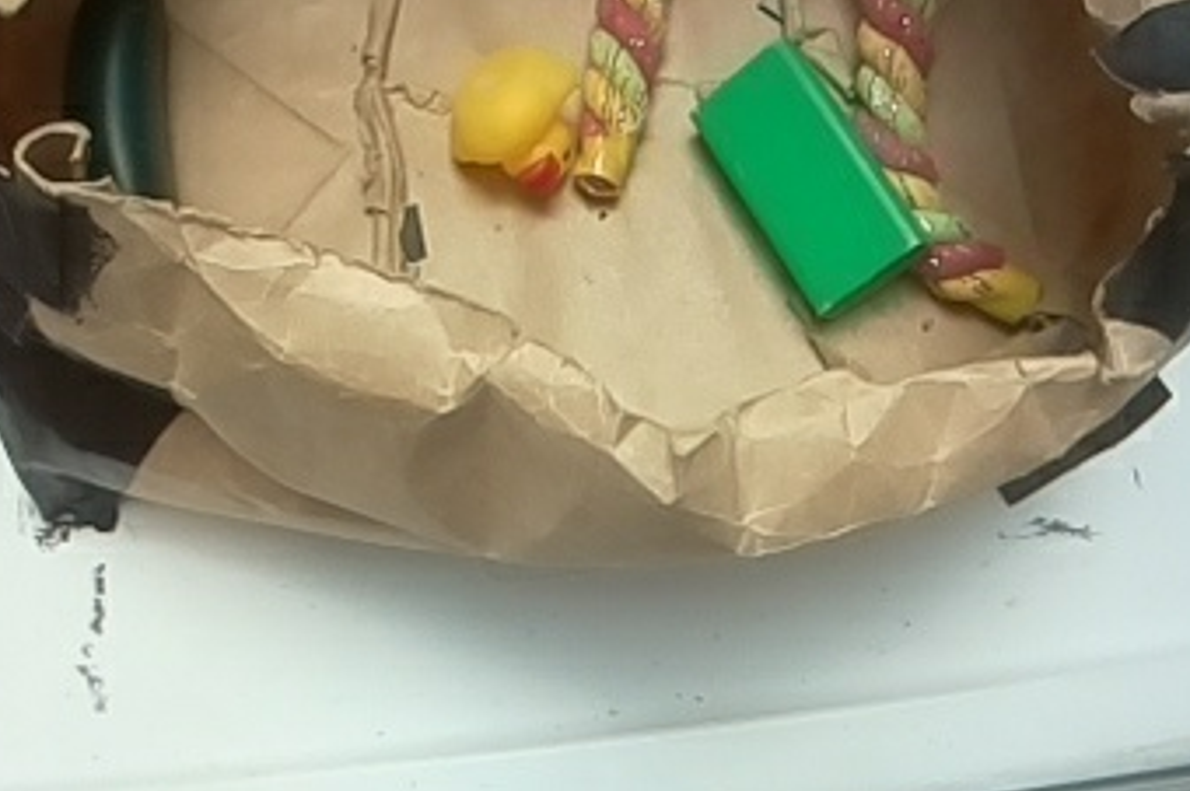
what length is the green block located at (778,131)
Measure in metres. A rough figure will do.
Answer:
That's around 0.06 metres.
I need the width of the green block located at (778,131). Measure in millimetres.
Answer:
Roughly 28 millimetres.
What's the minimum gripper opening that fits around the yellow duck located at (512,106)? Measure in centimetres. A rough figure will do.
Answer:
Probably around 3 centimetres.
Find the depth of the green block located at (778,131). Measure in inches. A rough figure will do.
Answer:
The green block located at (778,131) sits about 11 inches away.
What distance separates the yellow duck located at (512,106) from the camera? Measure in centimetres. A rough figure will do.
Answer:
About 27 centimetres.
